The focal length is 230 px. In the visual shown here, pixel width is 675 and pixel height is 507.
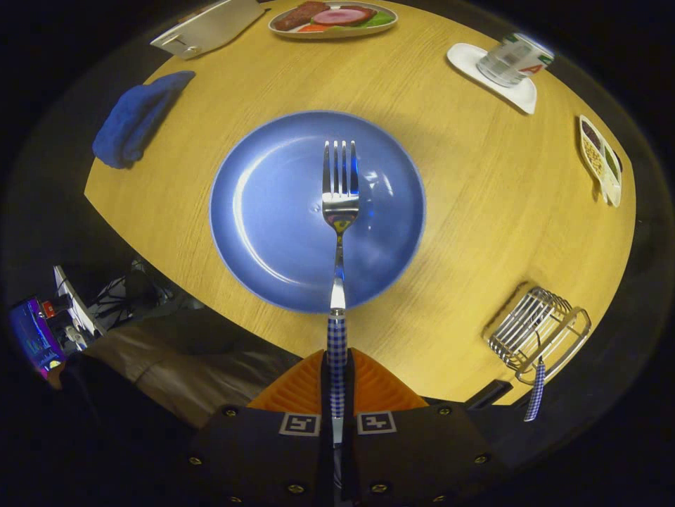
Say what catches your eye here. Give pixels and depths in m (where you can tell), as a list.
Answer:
- wire cutlery holder (537, 329)
- blue plate (267, 211): 0.218 m
- small divided dish (600, 159)
- fork (339, 204): 0.163 m
- white coaster (519, 95)
- blue cloth (133, 119)

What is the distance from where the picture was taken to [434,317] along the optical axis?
9.22 inches

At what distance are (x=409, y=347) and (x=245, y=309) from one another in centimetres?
20.4

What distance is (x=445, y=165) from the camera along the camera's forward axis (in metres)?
0.202

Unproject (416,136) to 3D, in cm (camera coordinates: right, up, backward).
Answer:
(8.0, 13.9, -19.9)

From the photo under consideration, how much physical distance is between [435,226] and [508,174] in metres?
0.122

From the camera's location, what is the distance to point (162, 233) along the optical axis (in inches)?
9.69

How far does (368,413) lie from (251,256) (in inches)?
7.83

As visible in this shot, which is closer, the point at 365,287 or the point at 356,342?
the point at 365,287

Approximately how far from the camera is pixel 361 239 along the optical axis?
21.9 cm

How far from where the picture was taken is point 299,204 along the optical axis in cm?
21.7

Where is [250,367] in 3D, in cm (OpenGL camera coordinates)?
(-14.5, -21.5, -31.9)

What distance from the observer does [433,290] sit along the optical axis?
22.9 cm

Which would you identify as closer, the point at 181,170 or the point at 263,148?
the point at 263,148

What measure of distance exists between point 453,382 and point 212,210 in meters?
0.385

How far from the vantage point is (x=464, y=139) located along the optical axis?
0.634 ft

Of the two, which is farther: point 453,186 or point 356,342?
point 356,342

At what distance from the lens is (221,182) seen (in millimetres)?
190
